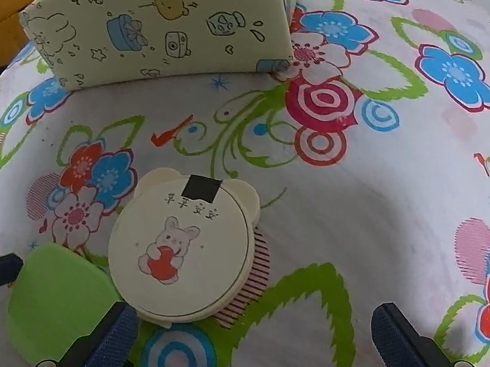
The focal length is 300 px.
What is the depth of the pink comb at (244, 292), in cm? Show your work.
True size ≈ 4.2 cm
Edges: (227, 328), (267, 247)
Apparent size = √((267 - 227)² + (328 - 247)²) = 90 px
Depth = focal length × true size / apparent size = 300 × 4.2 / 90 = 14.0 cm
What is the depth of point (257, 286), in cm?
13.2
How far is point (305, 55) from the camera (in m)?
0.194
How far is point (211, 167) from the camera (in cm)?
16.1
